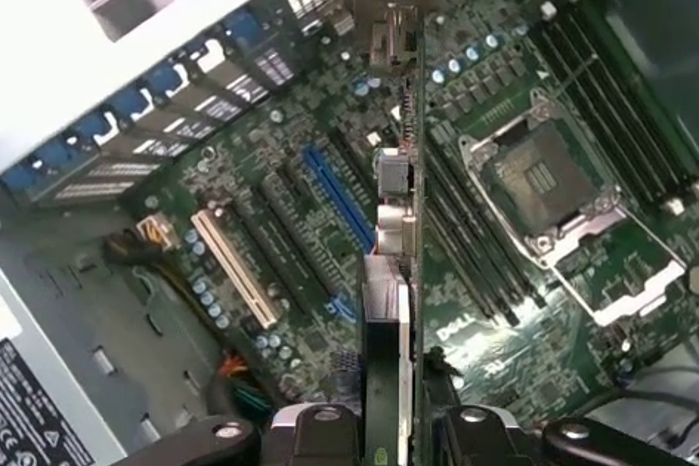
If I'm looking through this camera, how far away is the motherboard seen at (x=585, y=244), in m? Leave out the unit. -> 0.378
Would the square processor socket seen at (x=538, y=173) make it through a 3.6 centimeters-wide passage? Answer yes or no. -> No.
